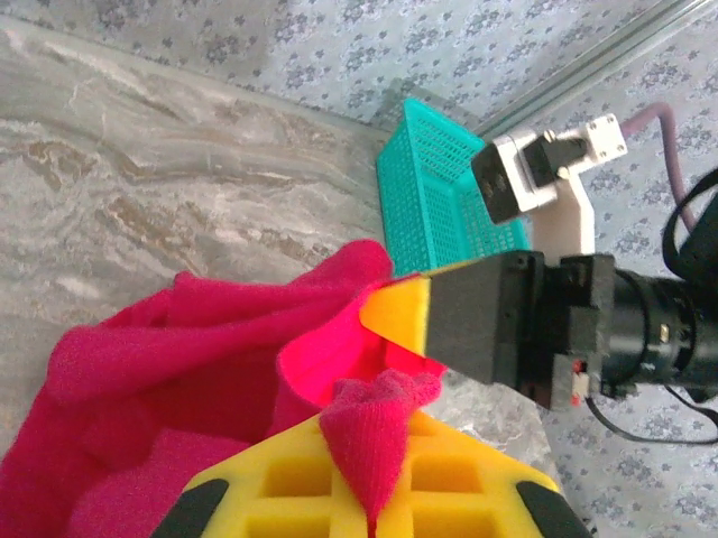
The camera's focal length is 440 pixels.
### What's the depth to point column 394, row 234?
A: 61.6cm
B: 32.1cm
A

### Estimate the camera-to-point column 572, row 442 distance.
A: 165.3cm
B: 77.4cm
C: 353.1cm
B

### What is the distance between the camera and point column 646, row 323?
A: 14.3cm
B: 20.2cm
B

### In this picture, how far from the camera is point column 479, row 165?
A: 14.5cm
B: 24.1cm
B

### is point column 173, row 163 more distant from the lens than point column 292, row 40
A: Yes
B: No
B

